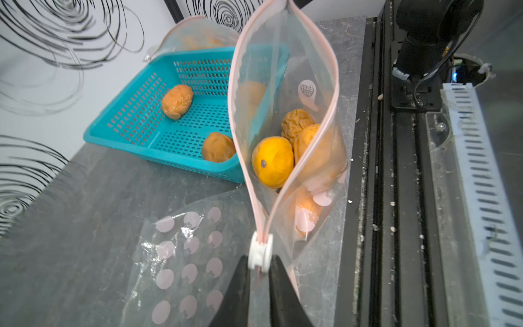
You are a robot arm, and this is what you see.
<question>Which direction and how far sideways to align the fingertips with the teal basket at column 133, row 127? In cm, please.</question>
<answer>28.5 left</answer>
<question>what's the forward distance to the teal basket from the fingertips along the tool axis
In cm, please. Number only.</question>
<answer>34.1</answer>
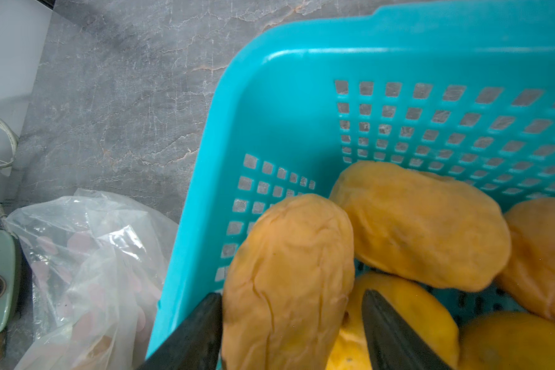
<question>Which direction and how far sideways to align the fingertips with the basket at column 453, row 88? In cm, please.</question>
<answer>6.0 right</answer>
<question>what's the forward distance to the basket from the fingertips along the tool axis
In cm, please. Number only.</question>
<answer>2.4</answer>
